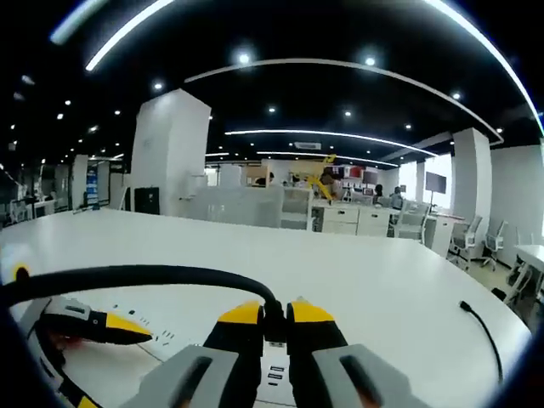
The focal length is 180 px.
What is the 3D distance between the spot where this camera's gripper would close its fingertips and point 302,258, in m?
0.300

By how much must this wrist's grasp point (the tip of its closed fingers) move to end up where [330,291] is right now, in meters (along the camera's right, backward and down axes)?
(0.083, -0.147, 0.075)

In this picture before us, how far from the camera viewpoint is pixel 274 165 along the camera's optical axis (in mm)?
4940

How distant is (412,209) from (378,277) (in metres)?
1.995

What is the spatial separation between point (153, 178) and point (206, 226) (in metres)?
2.290

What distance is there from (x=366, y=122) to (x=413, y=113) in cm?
127.7

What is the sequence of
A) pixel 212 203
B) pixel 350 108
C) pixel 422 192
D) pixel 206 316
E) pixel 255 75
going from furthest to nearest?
pixel 422 192 → pixel 350 108 → pixel 255 75 → pixel 212 203 → pixel 206 316

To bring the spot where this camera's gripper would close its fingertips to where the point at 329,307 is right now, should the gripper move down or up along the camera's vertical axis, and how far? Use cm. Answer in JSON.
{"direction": "down", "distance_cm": 8.1}

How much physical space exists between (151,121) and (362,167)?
17.387ft

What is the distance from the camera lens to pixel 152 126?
2.122 meters

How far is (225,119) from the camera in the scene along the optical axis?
157.33 inches

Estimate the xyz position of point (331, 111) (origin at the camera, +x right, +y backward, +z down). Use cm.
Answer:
(124.9, -330.6, -224.1)

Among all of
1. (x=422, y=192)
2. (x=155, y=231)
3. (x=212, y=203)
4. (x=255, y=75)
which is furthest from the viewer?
(x=422, y=192)

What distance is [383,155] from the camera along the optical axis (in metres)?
4.500

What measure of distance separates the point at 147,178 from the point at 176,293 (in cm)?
281.3

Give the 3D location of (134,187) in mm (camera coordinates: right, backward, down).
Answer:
(-2341, -2333, -463)

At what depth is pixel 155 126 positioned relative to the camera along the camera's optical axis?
2.115 m

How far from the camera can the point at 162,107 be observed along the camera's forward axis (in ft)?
6.727

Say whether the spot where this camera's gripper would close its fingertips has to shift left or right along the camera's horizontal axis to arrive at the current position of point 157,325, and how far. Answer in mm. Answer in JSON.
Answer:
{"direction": "left", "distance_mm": 156}

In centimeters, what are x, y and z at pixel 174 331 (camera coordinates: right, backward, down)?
(-11.9, -15.7, 13.8)

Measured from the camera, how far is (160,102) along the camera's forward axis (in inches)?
80.47

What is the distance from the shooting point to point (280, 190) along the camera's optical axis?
2.551 feet

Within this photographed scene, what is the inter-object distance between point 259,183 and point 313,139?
8.171 feet

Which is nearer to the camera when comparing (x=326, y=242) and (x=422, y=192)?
(x=326, y=242)

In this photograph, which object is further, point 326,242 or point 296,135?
point 296,135

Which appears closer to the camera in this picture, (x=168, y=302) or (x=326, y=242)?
(x=168, y=302)

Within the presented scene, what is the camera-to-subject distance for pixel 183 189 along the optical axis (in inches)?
102.13
